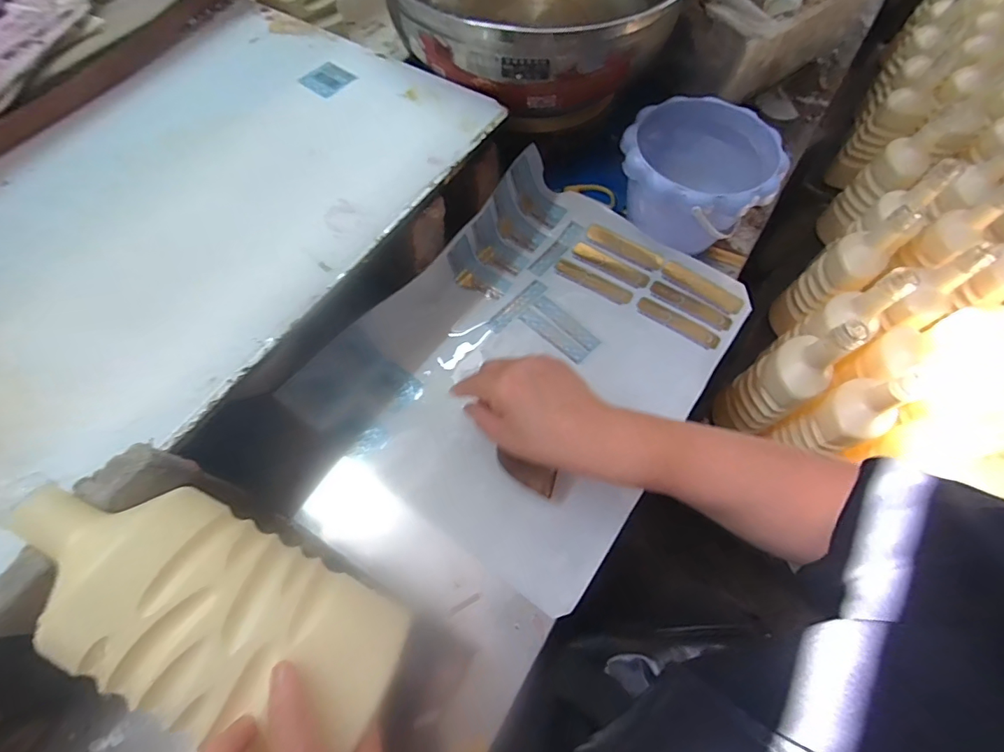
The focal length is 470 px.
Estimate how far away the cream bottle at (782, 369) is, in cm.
62.1
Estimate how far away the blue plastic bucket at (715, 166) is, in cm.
52.9
